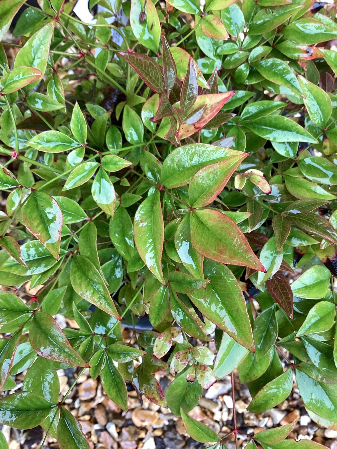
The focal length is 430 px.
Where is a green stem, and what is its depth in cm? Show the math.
Position in the image: (13, 123)
Edges: (6, 95), (18, 152)
Apparent size = √((18 - 6)² + (152 - 95)²) = 58 px
Real size ≈ 3.2 cm
Distance from the camera = focal length × real size / apparent size = 430 × 3.2 / 58 = 23.7 cm
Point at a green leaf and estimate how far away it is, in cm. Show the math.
Position in the image: (150, 233)
Edges: (148, 196), (161, 282)
Apparent size = √((161 - 148)² + (282 - 196)²) = 87 px
Real size ≈ 4.8 cm
Distance from the camera = focal length × real size / apparent size = 430 × 4.8 / 87 = 23.7 cm
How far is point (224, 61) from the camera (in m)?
0.32
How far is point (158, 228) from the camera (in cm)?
22.8
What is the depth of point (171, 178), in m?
0.24
